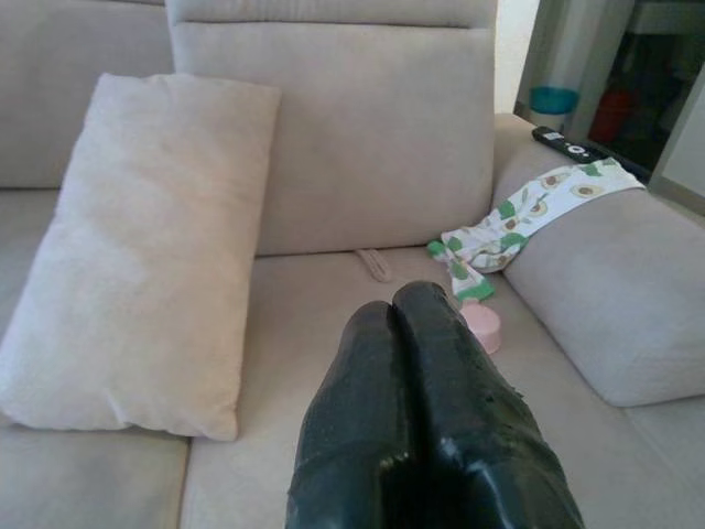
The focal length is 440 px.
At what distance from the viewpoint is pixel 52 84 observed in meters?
0.981

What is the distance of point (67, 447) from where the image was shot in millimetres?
527

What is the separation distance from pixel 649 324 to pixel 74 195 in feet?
2.556

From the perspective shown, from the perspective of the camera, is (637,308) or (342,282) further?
(342,282)

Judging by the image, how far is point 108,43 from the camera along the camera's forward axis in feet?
3.194

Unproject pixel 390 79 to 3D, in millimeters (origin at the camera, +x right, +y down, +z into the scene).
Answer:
(76, -354, 817)

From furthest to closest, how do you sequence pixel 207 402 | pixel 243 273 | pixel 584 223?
pixel 584 223 > pixel 243 273 > pixel 207 402

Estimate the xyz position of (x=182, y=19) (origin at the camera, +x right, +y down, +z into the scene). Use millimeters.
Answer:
(-276, -419, 731)

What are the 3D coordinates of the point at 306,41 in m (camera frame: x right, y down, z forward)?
(-0.074, -0.402, 0.770)

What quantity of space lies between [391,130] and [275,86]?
0.224 metres

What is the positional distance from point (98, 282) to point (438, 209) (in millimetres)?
613

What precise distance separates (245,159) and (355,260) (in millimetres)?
301

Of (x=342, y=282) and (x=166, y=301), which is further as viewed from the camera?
(x=342, y=282)

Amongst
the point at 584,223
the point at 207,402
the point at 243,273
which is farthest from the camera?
the point at 584,223

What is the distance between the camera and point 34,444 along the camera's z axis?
0.525m

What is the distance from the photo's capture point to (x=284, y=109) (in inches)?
31.01

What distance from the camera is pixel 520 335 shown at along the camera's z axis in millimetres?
733

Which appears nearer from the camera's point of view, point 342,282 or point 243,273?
point 243,273

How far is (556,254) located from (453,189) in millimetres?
240

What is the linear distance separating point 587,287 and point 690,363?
0.159 metres

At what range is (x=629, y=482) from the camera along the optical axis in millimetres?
546

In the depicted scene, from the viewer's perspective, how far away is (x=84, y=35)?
959 millimetres

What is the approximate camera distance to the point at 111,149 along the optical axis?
0.614m
